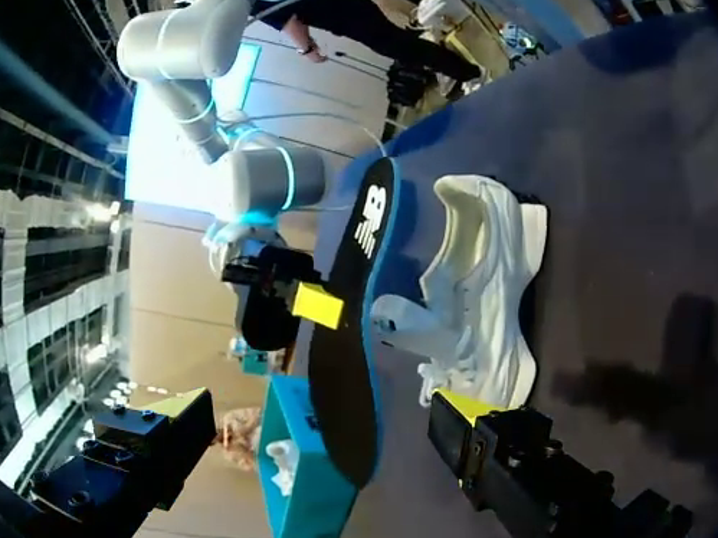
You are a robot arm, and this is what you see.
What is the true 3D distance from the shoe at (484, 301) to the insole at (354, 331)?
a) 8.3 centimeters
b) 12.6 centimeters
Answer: b
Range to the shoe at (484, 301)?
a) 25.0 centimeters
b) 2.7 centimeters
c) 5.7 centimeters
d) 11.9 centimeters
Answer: a
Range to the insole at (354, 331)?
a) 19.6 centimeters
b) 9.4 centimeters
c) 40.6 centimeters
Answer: a
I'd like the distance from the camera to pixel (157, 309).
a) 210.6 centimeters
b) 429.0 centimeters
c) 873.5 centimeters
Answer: a
